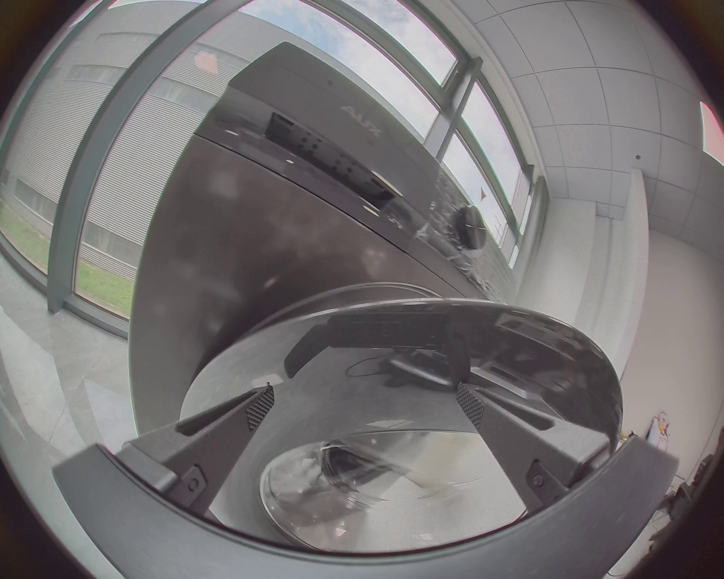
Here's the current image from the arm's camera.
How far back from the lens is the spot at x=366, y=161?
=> around 144 mm
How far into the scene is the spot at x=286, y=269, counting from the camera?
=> around 150 mm
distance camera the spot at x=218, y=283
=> around 129 mm
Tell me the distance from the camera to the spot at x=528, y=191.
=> around 1821 mm
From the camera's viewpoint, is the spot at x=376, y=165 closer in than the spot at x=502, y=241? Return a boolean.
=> true
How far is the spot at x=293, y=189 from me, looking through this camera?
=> around 134 mm
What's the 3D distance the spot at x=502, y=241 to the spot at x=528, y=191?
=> around 917 mm
